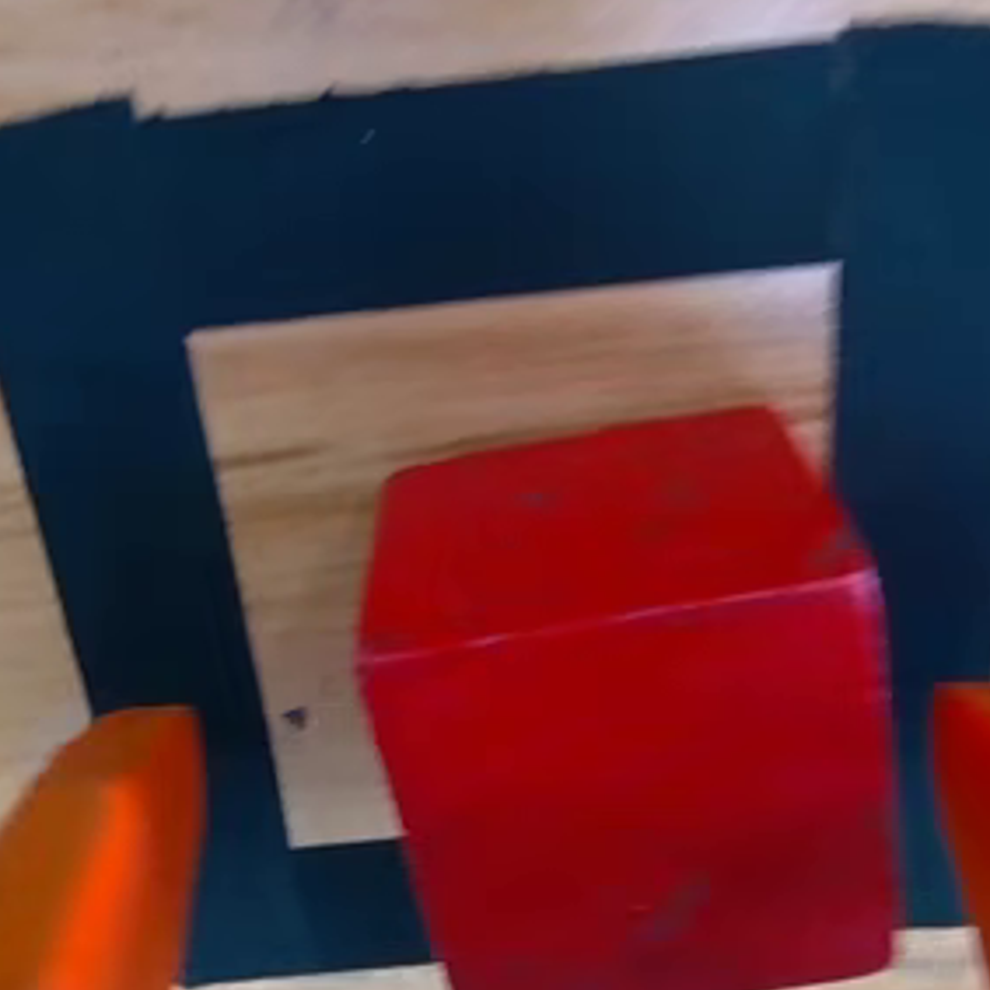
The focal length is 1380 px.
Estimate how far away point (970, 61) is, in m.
0.12
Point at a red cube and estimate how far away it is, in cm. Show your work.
Pixel: (620, 624)
Opposite edges: (383, 757), (887, 678)
Apparent span = √((887 - 383)² + (757 - 678)²) = 510 px
Real span ≈ 3.9 cm
Depth = focal length · real span / apparent span = 1380 · 3.9 / 510 = 10.6 cm
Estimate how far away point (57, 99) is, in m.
0.12
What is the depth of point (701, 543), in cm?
10.9
